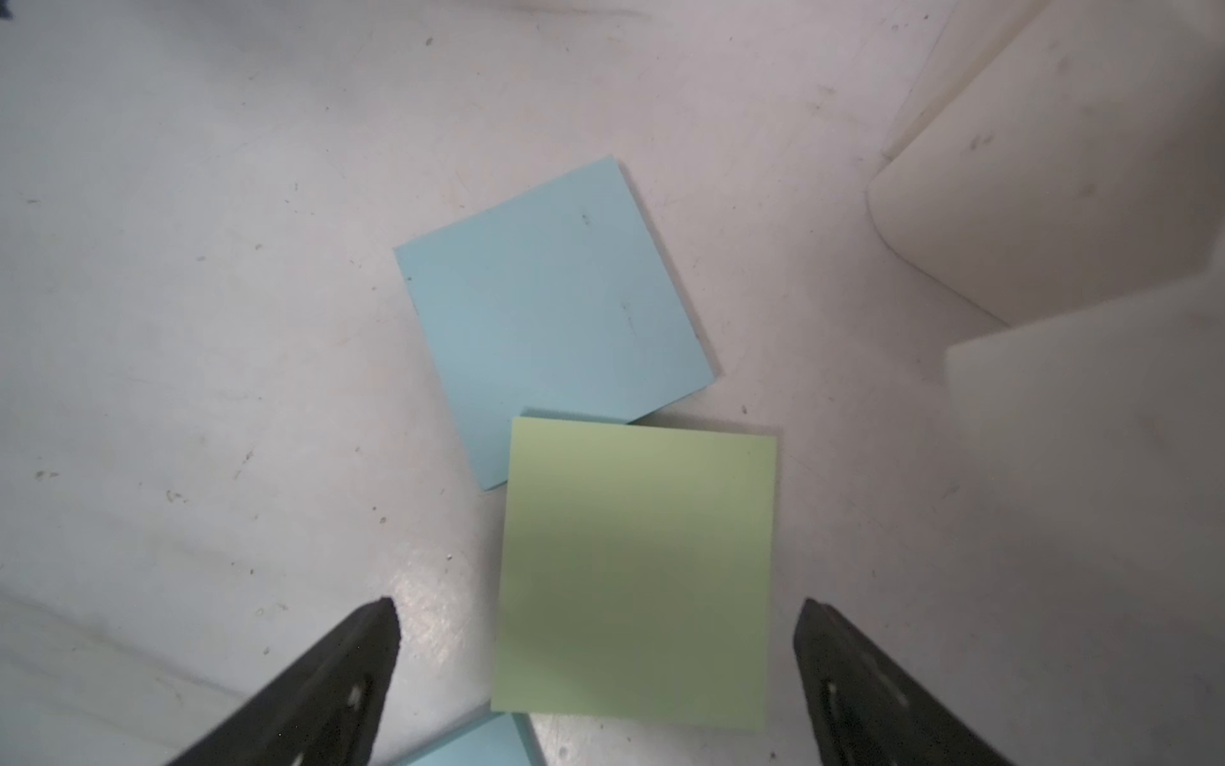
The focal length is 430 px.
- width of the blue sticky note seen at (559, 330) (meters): 0.07
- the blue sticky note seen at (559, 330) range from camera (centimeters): 13
